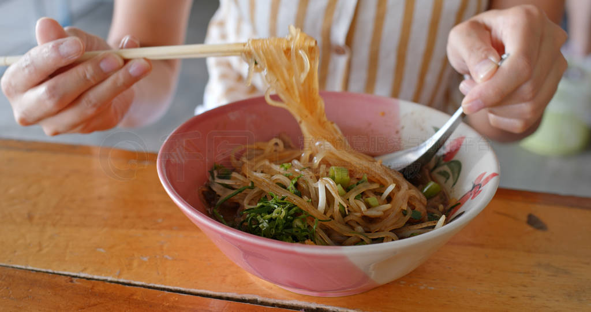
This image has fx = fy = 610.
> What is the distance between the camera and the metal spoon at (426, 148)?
Close to 36.5 cm.
